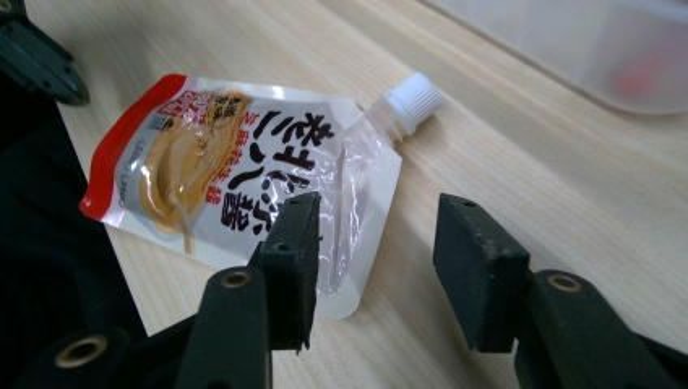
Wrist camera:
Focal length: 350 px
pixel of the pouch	(x=244, y=170)
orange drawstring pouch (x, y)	No orange drawstring pouch in this image.
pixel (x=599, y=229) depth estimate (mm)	114
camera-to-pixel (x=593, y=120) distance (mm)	128
